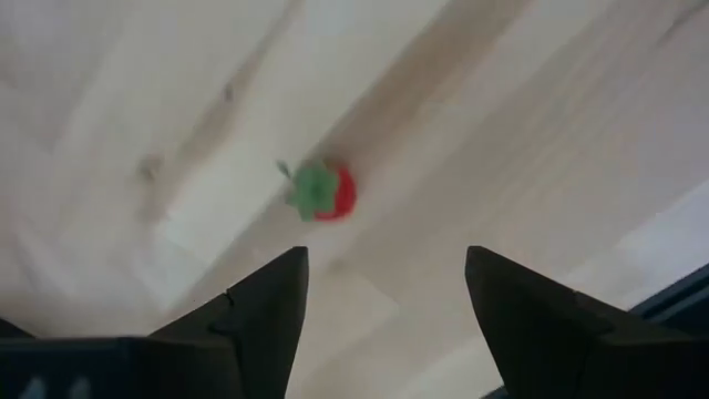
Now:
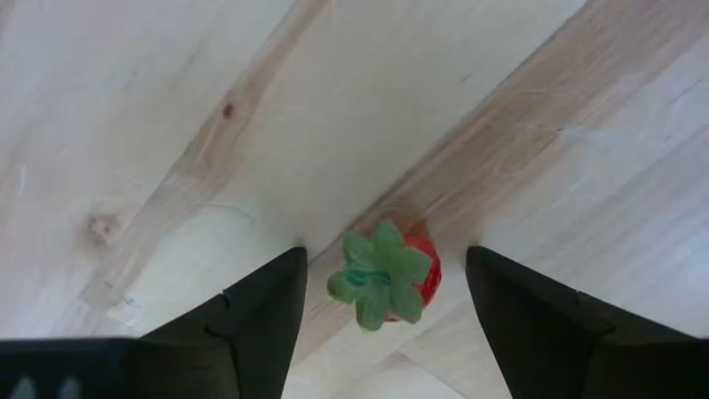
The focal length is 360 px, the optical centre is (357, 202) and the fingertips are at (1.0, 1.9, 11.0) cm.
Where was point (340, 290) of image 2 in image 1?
[291, 201]
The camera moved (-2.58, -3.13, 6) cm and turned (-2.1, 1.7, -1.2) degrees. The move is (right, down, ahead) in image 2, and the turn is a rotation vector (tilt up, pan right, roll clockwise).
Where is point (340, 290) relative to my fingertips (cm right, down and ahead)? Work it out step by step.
In image 1: (291, 201)
Lens distortion: small
Corrected for the turn = (291, 201) rotated by (2.1, -1.7, 1.2) degrees = (280, 186)
Shift in y = 186 - 290 = -104 px
Pixels from centre = 186 - 202 = -16 px
Depth = (focal length * move down - pixels from centre * move ahead) / shift = (360 * (-3.13) - (-16) * 6) / (-104) = (-1126.8 - (-96)) / (-104) = -1030.8 / (-104) = 9.9 cm
Right of the camera = (x - centre x) * depth / focal length = (340 - 357) * 9.9 / 360 = -0.5 cm
Down from the camera = (y - centre y) * depth / focal length = (290 - 202) * 9.9 / 360 = 2.4 cm
From the fingertips = (right, down, depth) - fingertips = (-0.5, 2.4, 9.9) - (1.0, 1.9, 11.0) = (-1.5, 0.5, -1.1) cm
Between the fingers? yes
